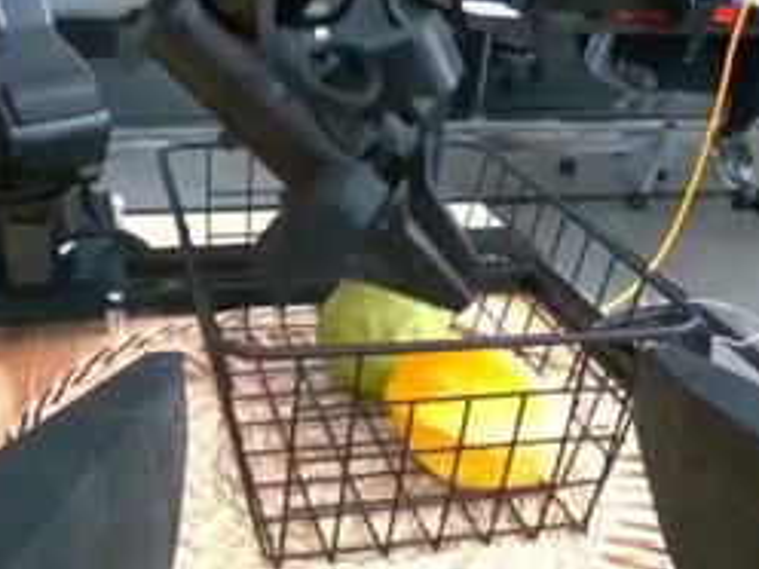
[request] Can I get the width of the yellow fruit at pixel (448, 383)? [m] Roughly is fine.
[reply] roughly 0.09m
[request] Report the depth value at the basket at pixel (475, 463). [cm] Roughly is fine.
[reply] Depth: 51cm.
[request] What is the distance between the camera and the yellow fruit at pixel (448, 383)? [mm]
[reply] I'd estimate 528mm.
